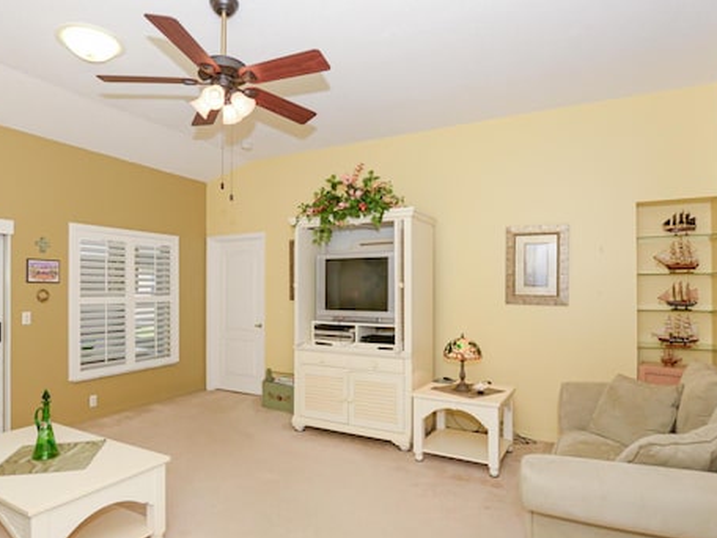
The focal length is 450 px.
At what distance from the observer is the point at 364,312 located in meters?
4.18

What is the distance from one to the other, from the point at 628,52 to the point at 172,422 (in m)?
4.82

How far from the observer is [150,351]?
5.07 meters

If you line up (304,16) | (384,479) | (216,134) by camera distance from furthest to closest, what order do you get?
(216,134), (384,479), (304,16)

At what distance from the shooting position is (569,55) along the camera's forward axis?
3169 millimetres

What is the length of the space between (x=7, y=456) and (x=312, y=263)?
2.79 meters

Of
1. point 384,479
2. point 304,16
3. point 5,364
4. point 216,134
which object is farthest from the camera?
point 216,134

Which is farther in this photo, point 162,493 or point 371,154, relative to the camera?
point 371,154

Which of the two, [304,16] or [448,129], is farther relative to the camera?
[448,129]

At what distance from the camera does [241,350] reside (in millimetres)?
5637

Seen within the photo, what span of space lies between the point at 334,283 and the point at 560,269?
6.53 ft

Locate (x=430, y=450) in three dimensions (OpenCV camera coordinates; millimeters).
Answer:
(549, 1423, 3542)

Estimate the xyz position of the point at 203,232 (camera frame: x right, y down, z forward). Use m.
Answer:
(-2.03, -0.48, 5.80)

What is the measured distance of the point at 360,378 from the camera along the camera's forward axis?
3.93 metres

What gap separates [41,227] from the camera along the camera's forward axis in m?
4.10

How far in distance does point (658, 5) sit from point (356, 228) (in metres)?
2.71

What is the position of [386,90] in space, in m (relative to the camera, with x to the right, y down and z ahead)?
(0.21, -1.41, 3.66)

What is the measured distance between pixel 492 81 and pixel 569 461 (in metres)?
2.76

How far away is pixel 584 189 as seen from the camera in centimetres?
392

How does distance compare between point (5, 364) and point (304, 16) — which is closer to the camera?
point (304, 16)

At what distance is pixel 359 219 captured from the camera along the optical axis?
4.02 metres

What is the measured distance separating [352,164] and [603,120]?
2.29 metres

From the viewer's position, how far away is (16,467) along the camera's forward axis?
6.98ft
